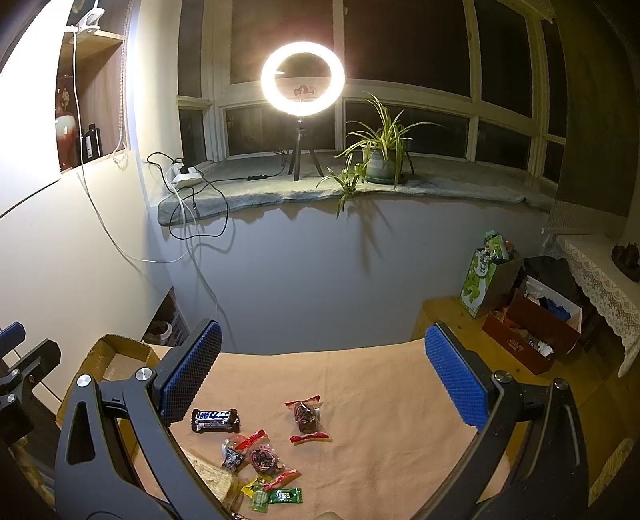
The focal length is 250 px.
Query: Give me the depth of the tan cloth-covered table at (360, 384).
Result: 37.0 cm
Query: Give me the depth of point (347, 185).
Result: 62.5 cm
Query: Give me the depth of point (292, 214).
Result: 69.9 cm
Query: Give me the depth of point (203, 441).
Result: 26.4 cm
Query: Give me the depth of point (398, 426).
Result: 29.3 cm
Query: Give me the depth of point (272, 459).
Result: 23.9 cm
